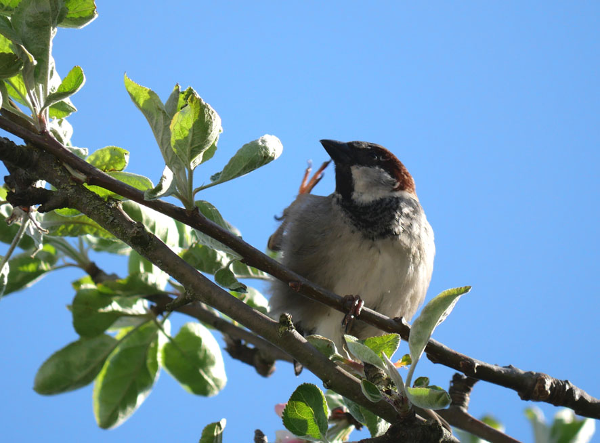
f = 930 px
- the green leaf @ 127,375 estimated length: 4.6 cm
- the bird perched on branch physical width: 6.9 cm
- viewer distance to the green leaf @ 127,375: 36.5 cm
